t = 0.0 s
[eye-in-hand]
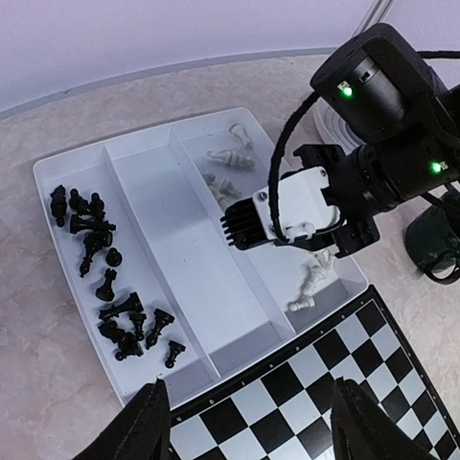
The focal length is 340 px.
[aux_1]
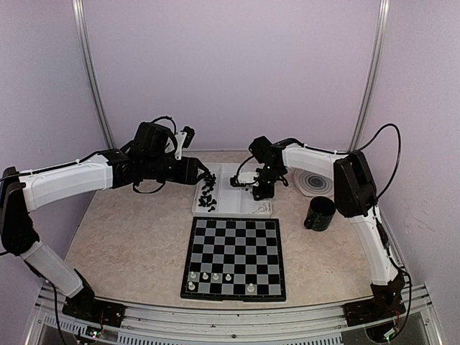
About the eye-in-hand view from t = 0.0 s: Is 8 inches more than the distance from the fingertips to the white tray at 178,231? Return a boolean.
False
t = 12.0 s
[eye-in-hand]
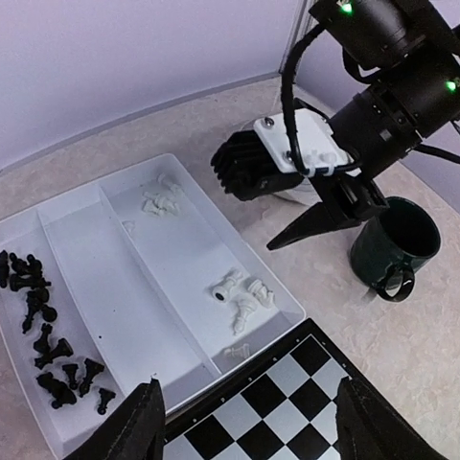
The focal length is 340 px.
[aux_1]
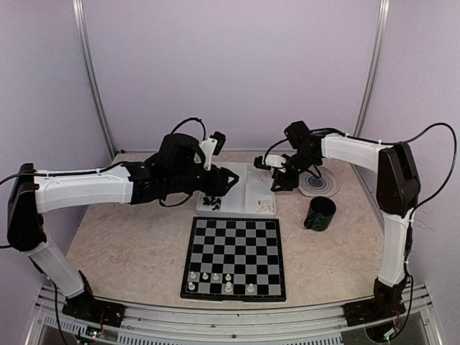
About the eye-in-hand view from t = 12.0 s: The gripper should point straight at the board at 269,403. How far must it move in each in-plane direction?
0.8 inches to the right, 6.9 inches down.
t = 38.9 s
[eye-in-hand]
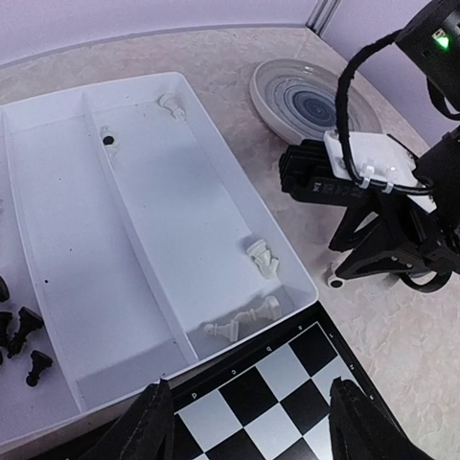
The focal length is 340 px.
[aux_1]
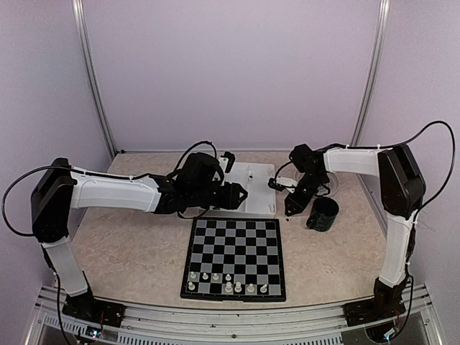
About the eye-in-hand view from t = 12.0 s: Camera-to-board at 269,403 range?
11.0 inches.
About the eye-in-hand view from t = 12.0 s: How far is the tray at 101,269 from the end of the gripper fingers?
11.6 inches.
